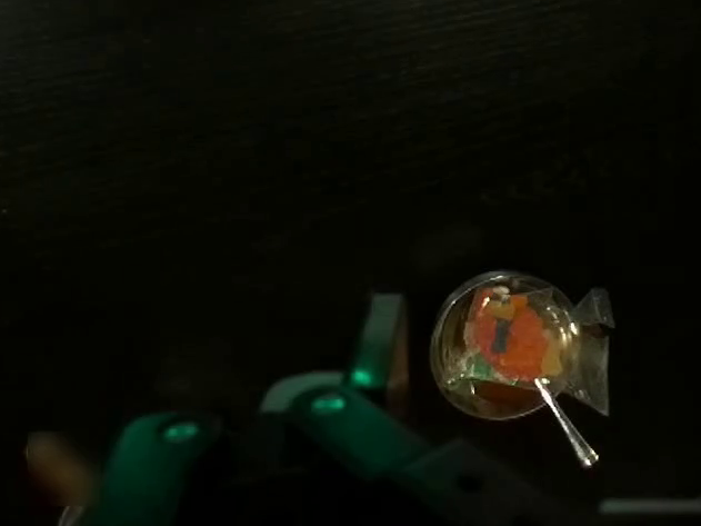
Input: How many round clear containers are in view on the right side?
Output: One
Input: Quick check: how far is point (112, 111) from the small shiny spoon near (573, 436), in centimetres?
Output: 43 cm
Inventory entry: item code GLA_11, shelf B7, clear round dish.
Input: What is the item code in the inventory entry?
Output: GLA_11
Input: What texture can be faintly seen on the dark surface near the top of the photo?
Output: Faint wood-like grain
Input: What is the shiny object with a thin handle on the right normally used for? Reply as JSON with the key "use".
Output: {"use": "scooping or stirring food"}
